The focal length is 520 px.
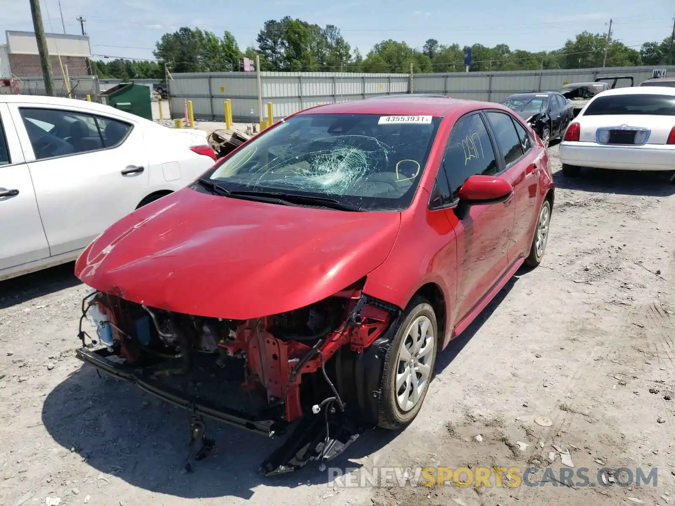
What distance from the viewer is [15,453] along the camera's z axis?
9.15 feet

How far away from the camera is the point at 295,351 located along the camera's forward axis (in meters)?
2.43

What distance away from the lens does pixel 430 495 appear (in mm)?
2527

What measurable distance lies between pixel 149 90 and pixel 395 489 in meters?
20.4

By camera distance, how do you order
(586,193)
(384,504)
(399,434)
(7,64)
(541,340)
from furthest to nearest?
(7,64) → (586,193) → (541,340) → (399,434) → (384,504)

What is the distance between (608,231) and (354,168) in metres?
4.82

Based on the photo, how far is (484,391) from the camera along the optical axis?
3.36m

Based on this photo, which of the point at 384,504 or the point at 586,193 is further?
the point at 586,193

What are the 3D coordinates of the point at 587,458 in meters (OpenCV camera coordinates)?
(1.33, 1.09, 2.77)

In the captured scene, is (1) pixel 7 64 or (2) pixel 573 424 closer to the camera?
(2) pixel 573 424

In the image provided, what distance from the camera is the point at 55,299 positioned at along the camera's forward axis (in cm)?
467

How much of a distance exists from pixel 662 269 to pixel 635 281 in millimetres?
521

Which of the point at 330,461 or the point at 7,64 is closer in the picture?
the point at 330,461

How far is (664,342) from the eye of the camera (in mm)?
3979

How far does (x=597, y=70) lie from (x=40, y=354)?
116 feet

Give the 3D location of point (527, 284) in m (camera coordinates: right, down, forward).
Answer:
(1.84, 0.31, 5.08)

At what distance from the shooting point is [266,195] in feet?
10.6

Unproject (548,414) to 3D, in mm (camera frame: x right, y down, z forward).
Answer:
(1264, 968, 3133)

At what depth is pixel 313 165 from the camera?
11.3 feet

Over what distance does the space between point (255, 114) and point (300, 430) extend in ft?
83.7

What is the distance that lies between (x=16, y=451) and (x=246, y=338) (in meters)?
1.48

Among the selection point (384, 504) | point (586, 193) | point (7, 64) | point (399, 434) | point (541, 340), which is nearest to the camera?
point (384, 504)

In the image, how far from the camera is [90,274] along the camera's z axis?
9.04ft
